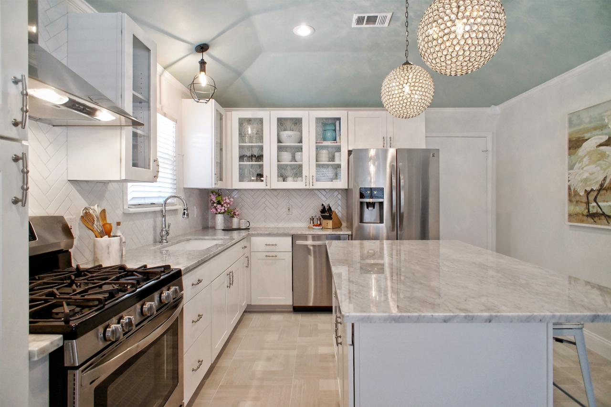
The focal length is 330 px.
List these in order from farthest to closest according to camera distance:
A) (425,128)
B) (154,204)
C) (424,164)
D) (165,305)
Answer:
1. (425,128)
2. (424,164)
3. (154,204)
4. (165,305)

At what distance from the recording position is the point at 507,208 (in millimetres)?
3869

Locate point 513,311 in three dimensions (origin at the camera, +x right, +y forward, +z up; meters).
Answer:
(0.64, 1.00, -0.33)

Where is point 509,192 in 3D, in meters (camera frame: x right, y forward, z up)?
(2.39, 3.82, 0.13)

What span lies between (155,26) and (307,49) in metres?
1.38

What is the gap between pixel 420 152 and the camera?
3453 mm

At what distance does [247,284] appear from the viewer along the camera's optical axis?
353 cm

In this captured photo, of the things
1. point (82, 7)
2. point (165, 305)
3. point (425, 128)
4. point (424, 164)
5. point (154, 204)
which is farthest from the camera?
point (425, 128)

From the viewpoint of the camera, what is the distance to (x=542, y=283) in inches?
51.7

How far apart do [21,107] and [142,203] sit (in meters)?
1.89

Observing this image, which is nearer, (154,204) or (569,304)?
(569,304)

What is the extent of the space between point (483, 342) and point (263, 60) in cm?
314

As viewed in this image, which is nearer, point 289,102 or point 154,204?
point 154,204

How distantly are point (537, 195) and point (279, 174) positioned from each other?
2.76m

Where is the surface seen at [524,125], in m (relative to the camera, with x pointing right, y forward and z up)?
(2.39, 3.56, 0.85)

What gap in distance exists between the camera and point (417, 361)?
1089 millimetres

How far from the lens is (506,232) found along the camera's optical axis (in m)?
3.88

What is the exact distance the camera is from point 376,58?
10.7 ft

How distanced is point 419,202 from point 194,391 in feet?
8.65

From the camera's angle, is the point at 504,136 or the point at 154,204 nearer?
the point at 154,204

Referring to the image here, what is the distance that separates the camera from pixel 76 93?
3.80 feet

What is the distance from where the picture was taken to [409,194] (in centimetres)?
342

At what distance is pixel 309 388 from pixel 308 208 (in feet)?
7.60
